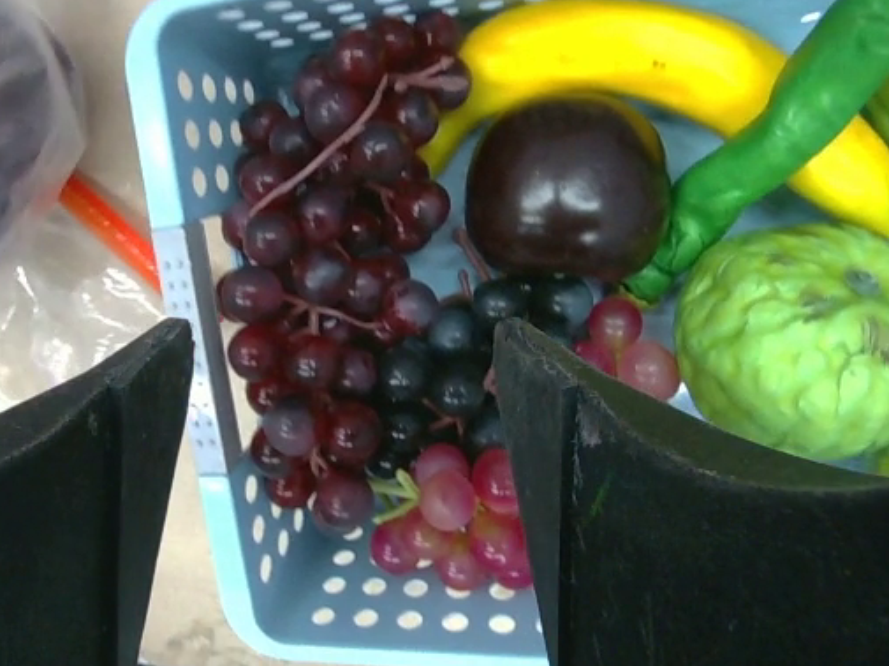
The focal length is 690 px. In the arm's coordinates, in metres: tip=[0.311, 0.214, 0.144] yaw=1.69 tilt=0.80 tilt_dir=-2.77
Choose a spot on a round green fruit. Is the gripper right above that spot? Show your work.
Round green fruit: at (794, 332)
Going straight down, the gripper lands at: (402, 281)
Error right in the picture ≈ 0.109 m
Error up in the picture ≈ -0.008 m
Picture right, in the arm's axes = (cos(yaw), sin(yaw)) = (cos(1.69), sin(1.69)) = (-0.119, 0.993)
Picture up, in the arm's axes = (-sin(yaw), cos(yaw)) = (-0.993, -0.119)
Move = error right · picture right + error up · picture up = 0.109 · (-0.119, 0.993) + (-0.008) · (-0.993, -0.119) = (-0.005, 0.109) m
Target = tip + move = (0.311, 0.214) + (-0.005, 0.109) = (0.306, 0.323) m
Distance to move = √((-0.005)² + 0.109²) = 0.109 m
Lined up (within 0.02 m)? 0.109 ≥ 0.02, so no
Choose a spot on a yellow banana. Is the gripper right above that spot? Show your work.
Yellow banana: at (618, 48)
Going straight down, the gripper lands at: (402, 281)
Error right in the picture ≈ 0.064 m
Error up in the picture ≈ 0.072 m
Picture right, in the arm's axes = (cos(yaw), sin(yaw)) = (cos(1.69), sin(1.69)) = (-0.119, 0.993)
Picture up, in the arm's axes = (-sin(yaw), cos(yaw)) = (-0.993, -0.119)
Move = error right · picture right + error up · picture up = 0.064 · (-0.119, 0.993) + 0.072 · (-0.993, -0.119) = (-0.079, 0.055) m
Target = tip + move = (0.311, 0.214) + (-0.079, 0.055) = (0.232, 0.269) m
Distance to move = √((-0.079)² + 0.055²) = 0.096 m
Lined up (within 0.02 m)? 0.096 ≥ 0.02, so no
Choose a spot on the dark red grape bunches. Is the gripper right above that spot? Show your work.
Dark red grape bunches: at (337, 272)
Going straight down, the gripper lands at: (402, 281)
Error right in the picture ≈ -0.019 m
Error up in the picture ≈ 0.003 m
Picture right, in the arm's axes = (cos(yaw), sin(yaw)) = (cos(1.69), sin(1.69)) = (-0.119, 0.993)
Picture up, in the arm's axes = (-sin(yaw), cos(yaw)) = (-0.993, -0.119)
Move = error right · picture right + error up · picture up = -0.019 · (-0.119, 0.993) + 0.003 · (-0.993, -0.119) = (-0.001, -0.019) m
Target = tip + move = (0.311, 0.214) + (-0.001, -0.019) = (0.310, 0.195) m
Distance to move = √((-0.001)² + (-0.019)²) = 0.019 m
Lined up (within 0.02 m)? 0.019 < 0.02, so yes
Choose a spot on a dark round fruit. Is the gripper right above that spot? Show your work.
Dark round fruit: at (565, 191)
Going straight down, the gripper lands at: (402, 281)
Error right in the picture ≈ 0.049 m
Error up in the picture ≈ 0.028 m
Picture right, in the arm's axes = (cos(yaw), sin(yaw)) = (cos(1.69), sin(1.69)) = (-0.119, 0.993)
Picture up, in the arm's axes = (-sin(yaw), cos(yaw)) = (-0.993, -0.119)
Move = error right · picture right + error up · picture up = 0.049 · (-0.119, 0.993) + 0.028 · (-0.993, -0.119) = (-0.034, 0.045) m
Target = tip + move = (0.311, 0.214) + (-0.034, 0.045) = (0.277, 0.259) m
Distance to move = √((-0.034)² + 0.045²) = 0.056 m
Lined up (within 0.02 m)? 0.056 ≥ 0.02, so no
